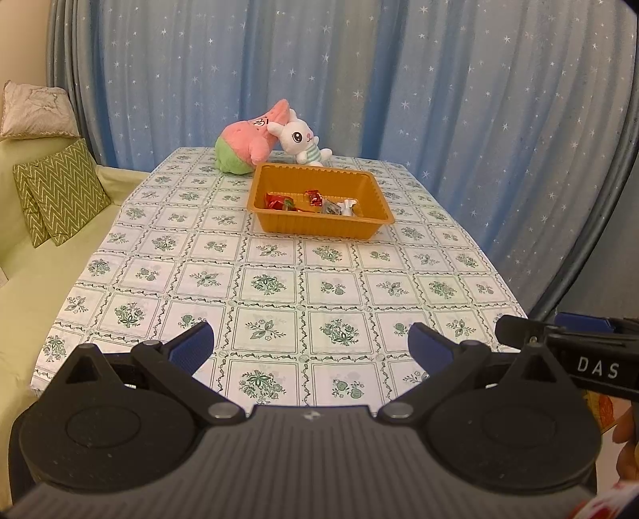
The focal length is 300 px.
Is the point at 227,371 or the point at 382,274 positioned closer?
the point at 227,371

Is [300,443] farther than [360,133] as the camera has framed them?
No

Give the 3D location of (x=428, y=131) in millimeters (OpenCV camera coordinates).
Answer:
(428, -444, 965)

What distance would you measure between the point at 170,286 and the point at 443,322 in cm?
43.2

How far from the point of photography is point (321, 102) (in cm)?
97.9

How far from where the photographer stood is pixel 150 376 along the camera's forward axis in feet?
0.24

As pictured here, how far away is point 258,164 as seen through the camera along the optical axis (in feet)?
2.15

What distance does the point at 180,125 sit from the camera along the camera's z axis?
108.0 centimetres

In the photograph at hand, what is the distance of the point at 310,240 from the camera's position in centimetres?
56.8

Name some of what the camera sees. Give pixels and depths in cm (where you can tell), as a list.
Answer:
- blue star-print curtain (439, 100): 89.5 cm
- small red-wrapped sweet (314, 198): 66.3 cm
- white-and-green floral tablecloth (280, 280): 47.1 cm
- pink-and-green plush toy (248, 138): 69.9 cm
- white twisted-wrapper sweet (346, 208)
- red crinkled packet (276, 201): 60.6 cm

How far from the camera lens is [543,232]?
1.06 m

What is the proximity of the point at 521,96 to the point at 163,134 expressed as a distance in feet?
4.70

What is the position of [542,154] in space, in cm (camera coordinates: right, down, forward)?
(95.6, -40.7, 90.5)

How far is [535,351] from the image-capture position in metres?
0.07

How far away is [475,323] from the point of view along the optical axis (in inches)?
17.03

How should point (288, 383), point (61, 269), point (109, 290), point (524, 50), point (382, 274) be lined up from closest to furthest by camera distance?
point (288, 383) < point (109, 290) < point (382, 274) < point (524, 50) < point (61, 269)

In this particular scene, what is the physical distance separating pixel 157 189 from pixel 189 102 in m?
0.58

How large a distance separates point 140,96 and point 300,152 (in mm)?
896
